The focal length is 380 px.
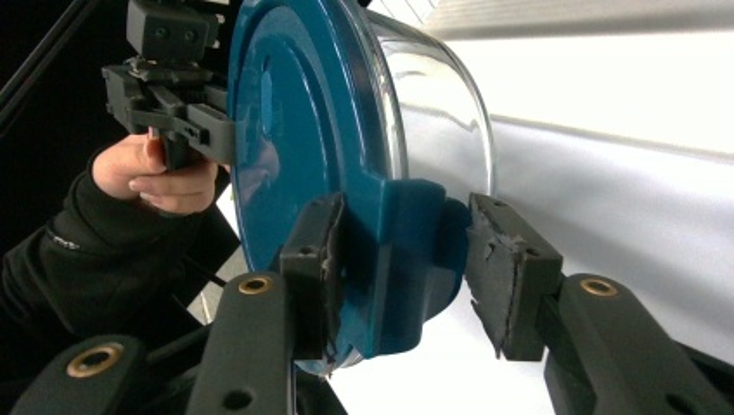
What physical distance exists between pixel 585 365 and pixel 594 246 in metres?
0.19

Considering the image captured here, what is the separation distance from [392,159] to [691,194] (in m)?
0.20

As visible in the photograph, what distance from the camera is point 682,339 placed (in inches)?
6.77

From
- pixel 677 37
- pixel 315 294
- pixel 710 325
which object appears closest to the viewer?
pixel 315 294

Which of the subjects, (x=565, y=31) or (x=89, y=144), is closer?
(x=565, y=31)

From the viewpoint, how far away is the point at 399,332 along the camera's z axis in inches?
3.63

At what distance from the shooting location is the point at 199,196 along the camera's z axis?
283 millimetres

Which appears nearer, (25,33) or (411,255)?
(411,255)

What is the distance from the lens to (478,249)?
9.3 cm

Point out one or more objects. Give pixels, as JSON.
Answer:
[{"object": "blue lid", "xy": [295, 130]}]

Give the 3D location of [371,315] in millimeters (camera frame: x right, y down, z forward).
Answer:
(1, 25, 88)

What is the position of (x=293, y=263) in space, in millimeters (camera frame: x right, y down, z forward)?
(-13, 10, 65)

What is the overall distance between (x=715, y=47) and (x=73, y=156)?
1274 mm

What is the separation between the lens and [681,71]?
0.734ft

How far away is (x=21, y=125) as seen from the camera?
0.95 meters

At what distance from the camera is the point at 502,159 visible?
293 mm

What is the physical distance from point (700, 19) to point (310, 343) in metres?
0.31

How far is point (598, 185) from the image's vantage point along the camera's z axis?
23.4 centimetres
